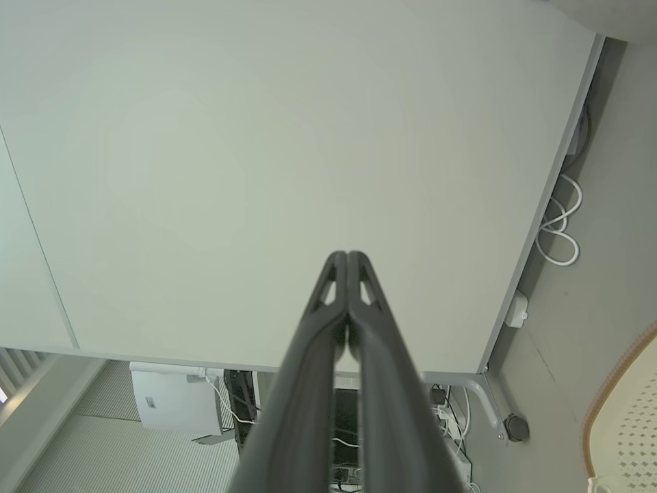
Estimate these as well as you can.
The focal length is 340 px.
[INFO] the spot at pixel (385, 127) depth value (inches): 25.7
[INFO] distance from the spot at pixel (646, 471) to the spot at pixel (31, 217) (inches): 49.0
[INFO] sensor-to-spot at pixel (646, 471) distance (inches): 16.0
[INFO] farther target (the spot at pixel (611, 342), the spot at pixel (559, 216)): spot at pixel (559, 216)
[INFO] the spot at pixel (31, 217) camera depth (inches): 31.1
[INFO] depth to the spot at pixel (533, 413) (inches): 31.6
